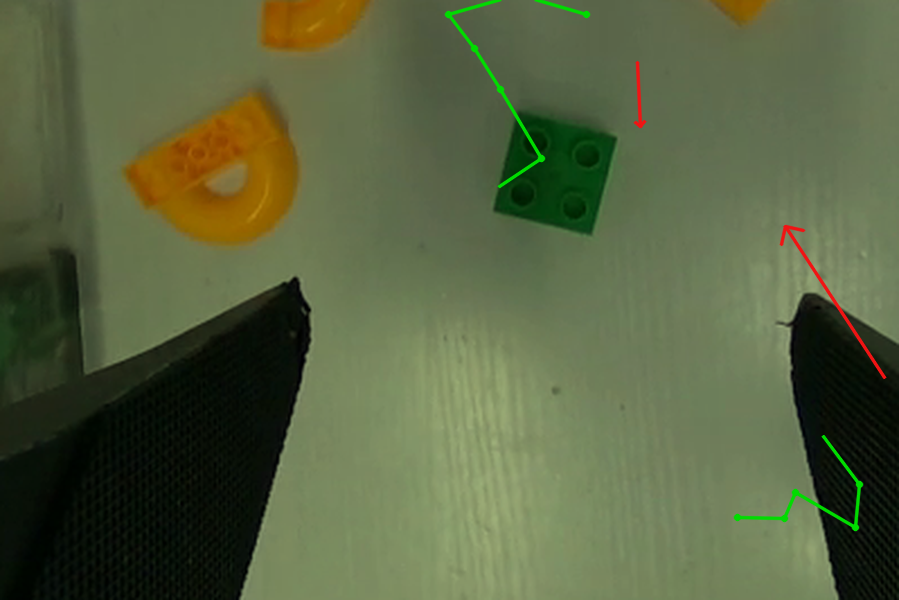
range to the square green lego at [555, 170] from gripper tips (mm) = 122
